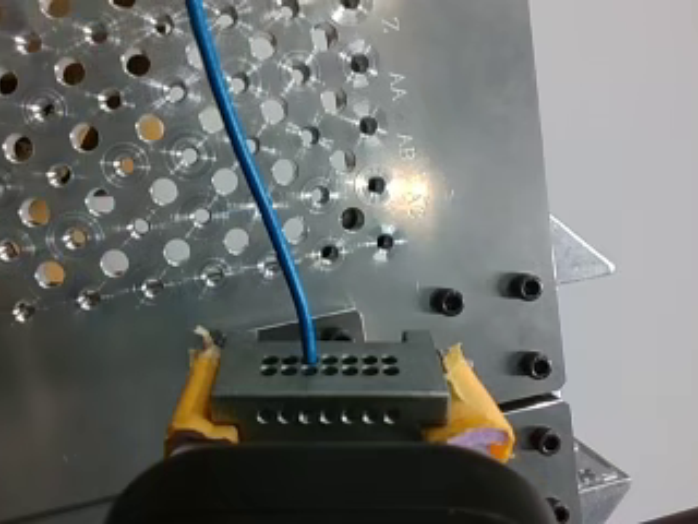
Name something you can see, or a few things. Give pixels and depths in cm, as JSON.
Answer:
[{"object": "connector", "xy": [328, 383], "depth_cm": 12.0}]

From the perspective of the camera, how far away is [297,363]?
4.97 inches

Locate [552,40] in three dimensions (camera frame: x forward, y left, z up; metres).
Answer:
(0.266, -0.080, 0.087)

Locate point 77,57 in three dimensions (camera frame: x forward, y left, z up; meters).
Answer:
(0.200, 0.083, 0.062)

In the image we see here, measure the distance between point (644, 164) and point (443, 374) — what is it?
0.20 meters

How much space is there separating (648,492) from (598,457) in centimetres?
4.2

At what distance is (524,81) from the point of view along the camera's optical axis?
0.764 ft

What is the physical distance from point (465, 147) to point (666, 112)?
0.11 metres

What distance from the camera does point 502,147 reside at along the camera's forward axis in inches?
9.21

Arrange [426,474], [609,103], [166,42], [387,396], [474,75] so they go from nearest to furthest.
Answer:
[426,474] < [387,396] < [166,42] < [474,75] < [609,103]

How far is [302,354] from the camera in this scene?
0.422 feet

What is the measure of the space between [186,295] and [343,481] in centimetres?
14.6

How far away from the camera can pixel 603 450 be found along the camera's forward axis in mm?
310

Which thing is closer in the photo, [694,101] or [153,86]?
[153,86]

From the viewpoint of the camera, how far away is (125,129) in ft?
0.67

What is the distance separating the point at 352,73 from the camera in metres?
0.22

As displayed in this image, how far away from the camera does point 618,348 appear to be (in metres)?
0.30

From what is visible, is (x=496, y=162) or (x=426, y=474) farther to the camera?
(x=496, y=162)
